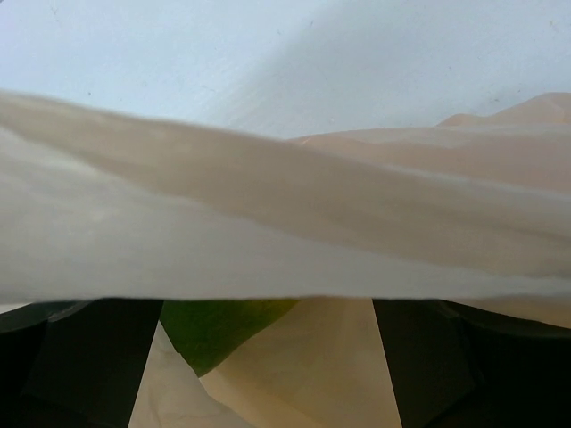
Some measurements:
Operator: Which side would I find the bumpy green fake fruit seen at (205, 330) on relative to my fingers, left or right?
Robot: left
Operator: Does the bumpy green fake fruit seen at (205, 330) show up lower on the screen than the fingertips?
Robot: yes
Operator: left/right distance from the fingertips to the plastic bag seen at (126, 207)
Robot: 7.8 centimeters to the left
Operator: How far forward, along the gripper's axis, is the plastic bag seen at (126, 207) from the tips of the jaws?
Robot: 4.1 centimeters
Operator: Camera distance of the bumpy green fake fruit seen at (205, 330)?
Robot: 17.3 centimeters
